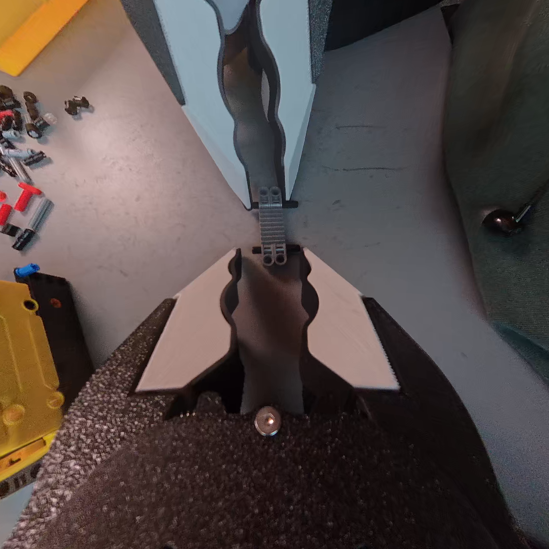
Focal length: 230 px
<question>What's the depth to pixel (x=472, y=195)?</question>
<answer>13.1 cm.</answer>
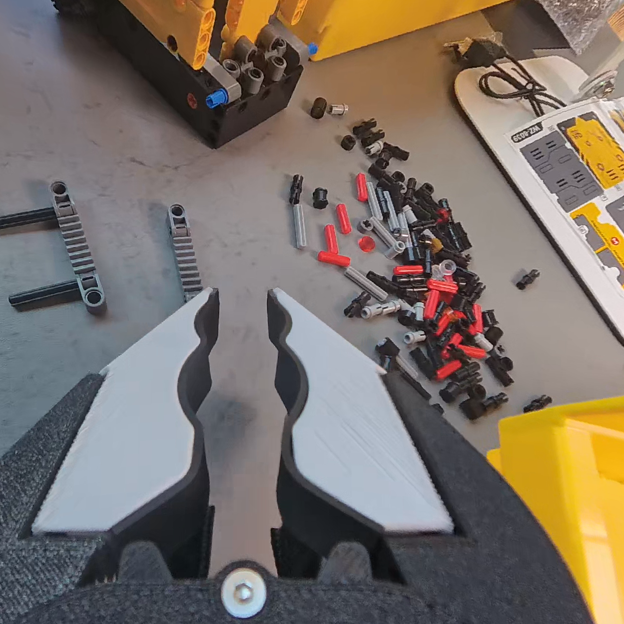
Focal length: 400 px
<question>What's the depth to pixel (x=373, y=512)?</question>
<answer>6.6 cm.</answer>
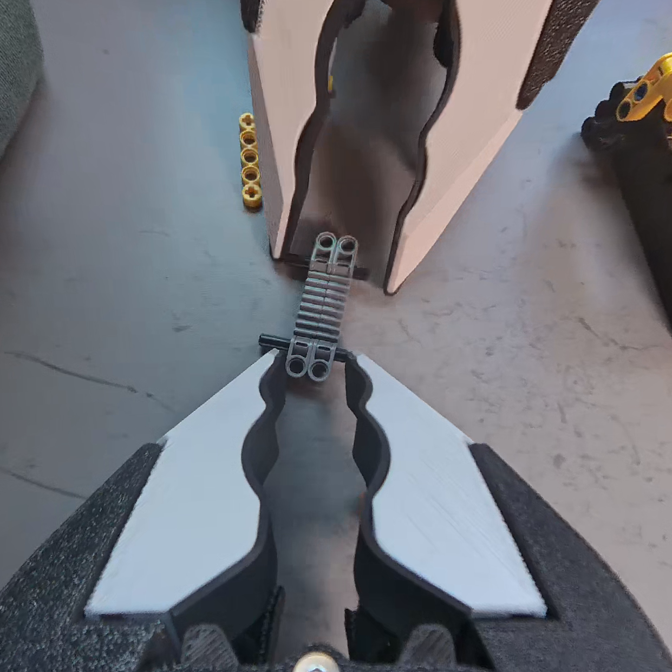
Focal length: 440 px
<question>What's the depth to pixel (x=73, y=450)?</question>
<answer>13.6 cm.</answer>
